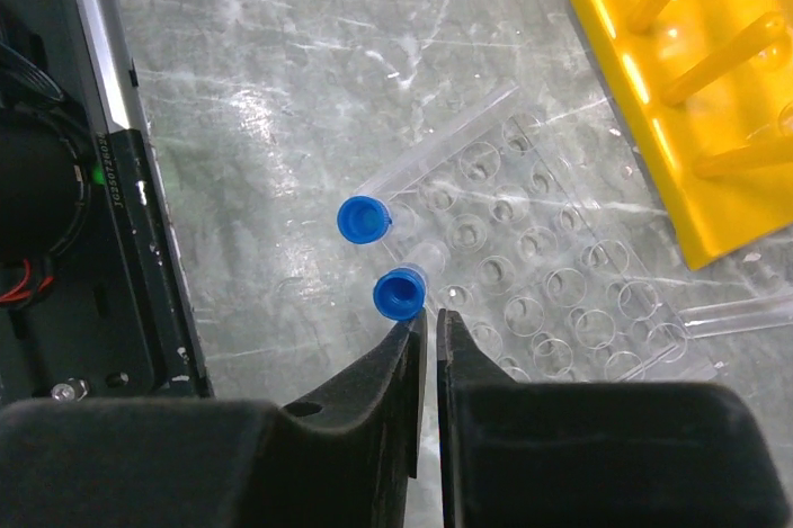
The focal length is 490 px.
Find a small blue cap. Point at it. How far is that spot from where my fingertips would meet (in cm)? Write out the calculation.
Where the fingertips would meet: pixel (432, 321), depth ≈ 14.9 cm
Small blue cap: pixel (364, 220), depth ≈ 13.2 cm
Ahead = object depth - fingertip depth = 13.2 - 14.9 = -1.7 cm
Right of the fingertips ≈ -1.8 cm
Down from the fingertips ≈ -2.9 cm
Straight-line distance = sqrt(ahead^2 + right^2 + down^2) = sqrt((-1.7)^2 + (-1.8)^2 + (-2.9)^2) = 3.8 cm
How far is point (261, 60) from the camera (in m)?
0.216
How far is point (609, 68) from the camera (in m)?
0.202
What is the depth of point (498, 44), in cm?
21.1
